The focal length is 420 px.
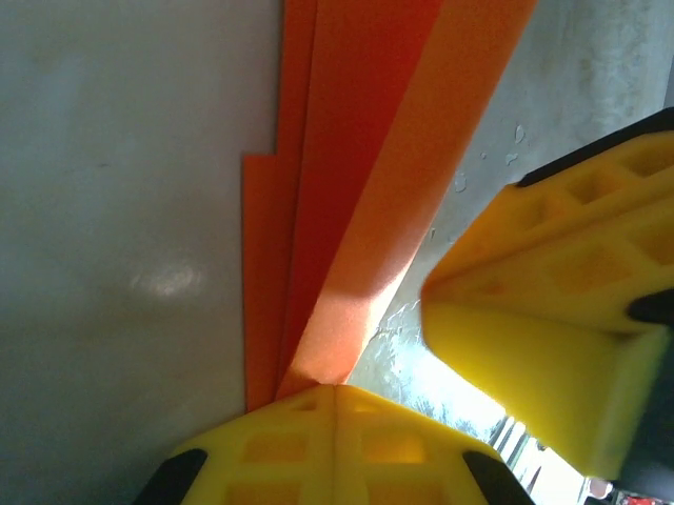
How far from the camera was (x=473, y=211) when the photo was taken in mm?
137

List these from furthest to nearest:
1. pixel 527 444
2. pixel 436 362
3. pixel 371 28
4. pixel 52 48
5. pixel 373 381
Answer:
pixel 527 444
pixel 436 362
pixel 373 381
pixel 371 28
pixel 52 48

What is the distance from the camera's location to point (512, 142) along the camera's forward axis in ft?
0.49

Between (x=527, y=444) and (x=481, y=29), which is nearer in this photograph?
(x=481, y=29)

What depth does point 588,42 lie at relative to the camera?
7.65 inches

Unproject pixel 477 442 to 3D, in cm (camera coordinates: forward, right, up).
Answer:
(6.7, 2.4, -3.0)

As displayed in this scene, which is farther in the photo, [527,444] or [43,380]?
[527,444]

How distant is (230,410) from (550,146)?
0.578 ft

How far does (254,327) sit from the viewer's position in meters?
0.07

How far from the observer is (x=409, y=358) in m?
0.12

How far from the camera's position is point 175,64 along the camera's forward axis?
5.6 cm

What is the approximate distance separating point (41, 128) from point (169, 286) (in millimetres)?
26

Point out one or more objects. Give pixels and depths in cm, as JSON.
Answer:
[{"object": "orange paper", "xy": [358, 158], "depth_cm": 7.1}]

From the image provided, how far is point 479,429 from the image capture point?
192 mm

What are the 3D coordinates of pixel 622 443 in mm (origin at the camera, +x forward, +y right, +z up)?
(63, 45, -29)

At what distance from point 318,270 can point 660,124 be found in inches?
3.04

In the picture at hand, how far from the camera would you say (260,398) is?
79 mm

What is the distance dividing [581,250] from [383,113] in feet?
0.13
